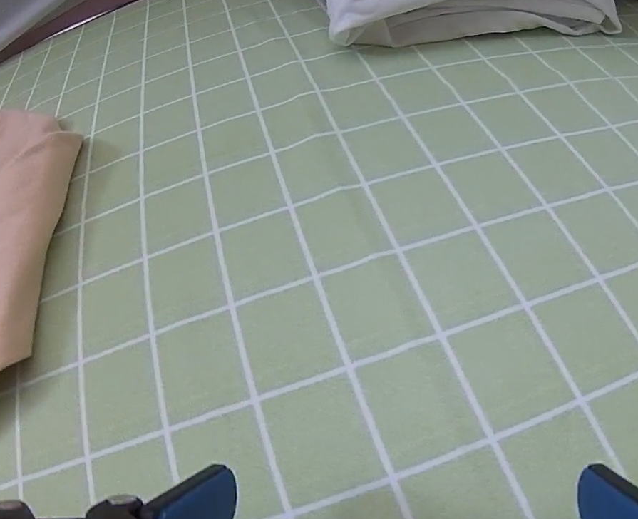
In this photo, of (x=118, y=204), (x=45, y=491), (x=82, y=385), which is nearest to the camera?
(x=45, y=491)

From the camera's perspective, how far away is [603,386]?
17.6 cm

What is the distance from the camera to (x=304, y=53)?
362mm

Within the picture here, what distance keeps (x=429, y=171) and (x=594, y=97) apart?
133mm

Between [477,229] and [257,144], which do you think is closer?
[477,229]

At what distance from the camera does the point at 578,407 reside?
0.567 feet

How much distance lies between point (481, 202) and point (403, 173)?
4.3 cm

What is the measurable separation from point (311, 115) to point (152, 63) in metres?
0.179

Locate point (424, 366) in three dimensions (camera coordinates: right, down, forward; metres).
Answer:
(0.040, 0.040, 0.195)

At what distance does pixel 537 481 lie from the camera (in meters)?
0.159

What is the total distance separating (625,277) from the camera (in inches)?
8.10

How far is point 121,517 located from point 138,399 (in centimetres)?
13.4

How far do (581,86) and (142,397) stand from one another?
0.308 meters

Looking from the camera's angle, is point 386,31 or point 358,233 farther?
point 386,31

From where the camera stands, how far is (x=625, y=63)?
0.318m

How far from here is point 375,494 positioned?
0.167 m

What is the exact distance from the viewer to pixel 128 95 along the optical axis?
1.213 ft

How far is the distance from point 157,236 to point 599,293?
0.697 ft

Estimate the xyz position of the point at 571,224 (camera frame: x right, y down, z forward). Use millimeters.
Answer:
(117, -19, 229)

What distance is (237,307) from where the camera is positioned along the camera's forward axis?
0.227 meters

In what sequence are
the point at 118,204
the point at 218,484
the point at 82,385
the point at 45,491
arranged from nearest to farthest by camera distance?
the point at 218,484
the point at 45,491
the point at 82,385
the point at 118,204

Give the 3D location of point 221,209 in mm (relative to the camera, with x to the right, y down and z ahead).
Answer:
(-50, -26, 268)

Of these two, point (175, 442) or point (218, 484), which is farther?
point (175, 442)
